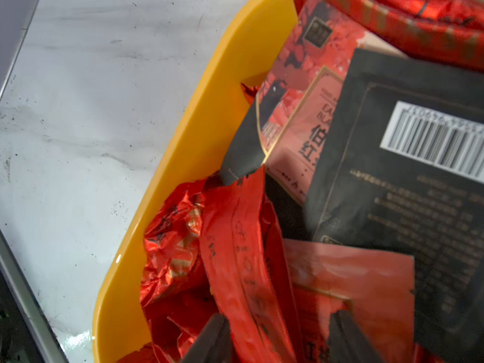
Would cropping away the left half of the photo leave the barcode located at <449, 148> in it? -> yes
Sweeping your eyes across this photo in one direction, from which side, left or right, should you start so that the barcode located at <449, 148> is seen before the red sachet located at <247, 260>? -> right
